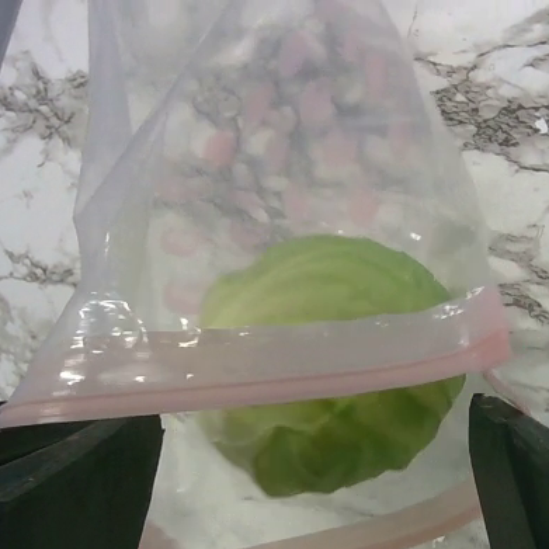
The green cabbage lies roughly 1.8 centimeters from the fingertips.
